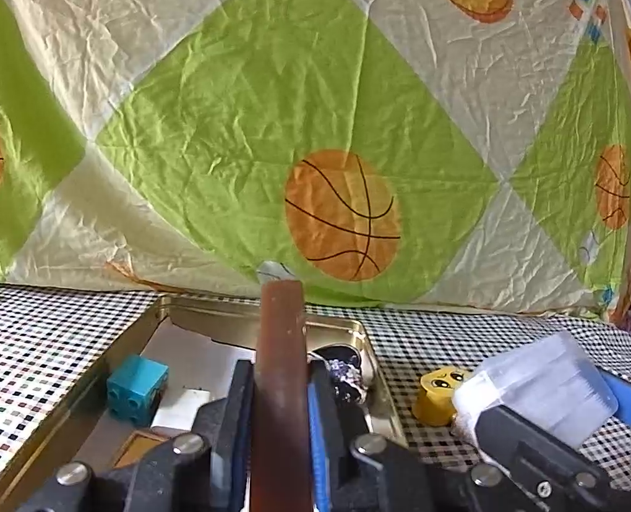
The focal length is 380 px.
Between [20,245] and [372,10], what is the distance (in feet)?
1.776

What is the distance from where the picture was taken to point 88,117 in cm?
37.1

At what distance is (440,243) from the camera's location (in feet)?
1.634

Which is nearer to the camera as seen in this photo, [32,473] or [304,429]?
[304,429]

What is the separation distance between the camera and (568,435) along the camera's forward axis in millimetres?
114

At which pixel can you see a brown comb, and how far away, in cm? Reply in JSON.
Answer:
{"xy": [281, 429], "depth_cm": 9.4}

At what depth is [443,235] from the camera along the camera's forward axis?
1.628 feet

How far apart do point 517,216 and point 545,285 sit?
0.146 m

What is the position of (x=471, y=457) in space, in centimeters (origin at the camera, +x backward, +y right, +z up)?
(-24.5, 12.5, -15.2)

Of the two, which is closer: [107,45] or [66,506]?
[66,506]

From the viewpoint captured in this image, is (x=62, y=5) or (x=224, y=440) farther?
(x=62, y=5)

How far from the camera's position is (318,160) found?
1.431 feet

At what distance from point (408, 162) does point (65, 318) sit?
45.5 centimetres

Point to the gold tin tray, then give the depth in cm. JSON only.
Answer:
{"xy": [68, 410], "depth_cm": 17.4}

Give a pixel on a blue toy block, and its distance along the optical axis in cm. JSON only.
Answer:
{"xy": [137, 386], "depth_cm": 21.9}

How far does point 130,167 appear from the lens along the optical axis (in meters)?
0.402

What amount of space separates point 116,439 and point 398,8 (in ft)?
1.789

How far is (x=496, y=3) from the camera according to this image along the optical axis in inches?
17.08

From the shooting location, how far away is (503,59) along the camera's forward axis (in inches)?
17.95

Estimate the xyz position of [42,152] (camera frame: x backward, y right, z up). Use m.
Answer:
(-0.368, -0.333, 0.136)
